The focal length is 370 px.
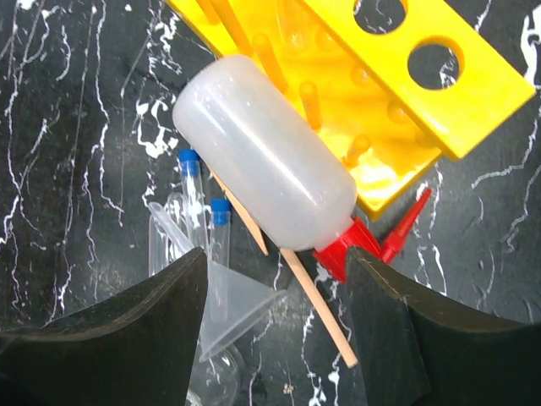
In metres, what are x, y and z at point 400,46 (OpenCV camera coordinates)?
(0.053, -0.063, 0.146)

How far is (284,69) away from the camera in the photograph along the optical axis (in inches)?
8.97

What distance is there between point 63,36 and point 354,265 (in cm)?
27.5

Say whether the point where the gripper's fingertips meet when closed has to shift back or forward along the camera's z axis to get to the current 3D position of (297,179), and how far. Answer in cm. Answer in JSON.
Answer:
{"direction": "forward", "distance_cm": 3.7}

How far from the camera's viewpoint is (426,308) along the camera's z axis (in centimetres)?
7.9

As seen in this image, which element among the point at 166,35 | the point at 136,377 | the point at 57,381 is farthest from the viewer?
the point at 166,35

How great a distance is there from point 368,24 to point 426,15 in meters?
0.101

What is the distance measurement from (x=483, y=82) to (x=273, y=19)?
13.6 centimetres

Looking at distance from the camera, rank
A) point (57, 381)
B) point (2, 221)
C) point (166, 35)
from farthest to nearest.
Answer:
1. point (2, 221)
2. point (166, 35)
3. point (57, 381)

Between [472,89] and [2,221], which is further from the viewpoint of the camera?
[2,221]

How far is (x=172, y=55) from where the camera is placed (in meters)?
0.260

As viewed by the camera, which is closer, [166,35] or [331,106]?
[331,106]

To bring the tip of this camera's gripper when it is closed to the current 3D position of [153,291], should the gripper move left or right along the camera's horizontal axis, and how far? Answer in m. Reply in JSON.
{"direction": "left", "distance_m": 0.027}

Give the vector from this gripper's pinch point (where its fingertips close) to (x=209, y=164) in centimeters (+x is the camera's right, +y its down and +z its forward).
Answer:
(-3.1, -4.1, 5.8)

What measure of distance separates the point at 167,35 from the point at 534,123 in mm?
249

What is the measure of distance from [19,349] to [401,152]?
8.36 inches

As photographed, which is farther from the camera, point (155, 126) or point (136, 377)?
point (155, 126)

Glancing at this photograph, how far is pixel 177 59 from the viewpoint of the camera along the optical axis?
0.259 m

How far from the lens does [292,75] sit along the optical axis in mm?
228

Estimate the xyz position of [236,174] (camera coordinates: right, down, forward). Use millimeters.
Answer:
(-18, -15, 197)

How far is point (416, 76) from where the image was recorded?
23.2 cm

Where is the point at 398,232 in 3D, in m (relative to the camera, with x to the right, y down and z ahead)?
(0.075, 0.017, 0.213)

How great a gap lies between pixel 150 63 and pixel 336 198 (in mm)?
171

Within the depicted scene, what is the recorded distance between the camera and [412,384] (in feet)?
0.249

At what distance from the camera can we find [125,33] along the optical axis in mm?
266

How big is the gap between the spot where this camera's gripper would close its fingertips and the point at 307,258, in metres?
0.100

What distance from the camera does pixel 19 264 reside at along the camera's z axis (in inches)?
11.05
